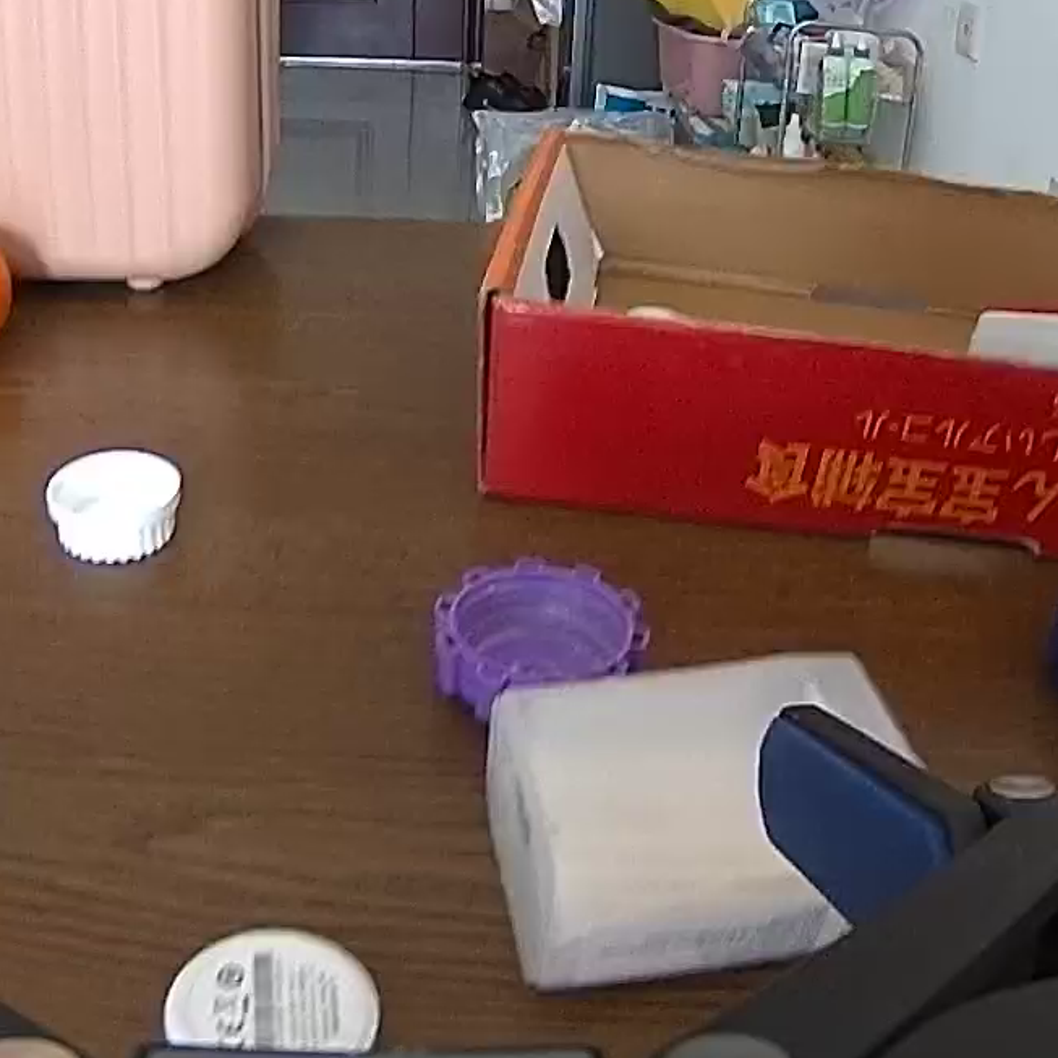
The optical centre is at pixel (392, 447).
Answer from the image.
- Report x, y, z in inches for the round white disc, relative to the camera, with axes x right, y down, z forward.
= [-0.8, 4.3, 8.4]
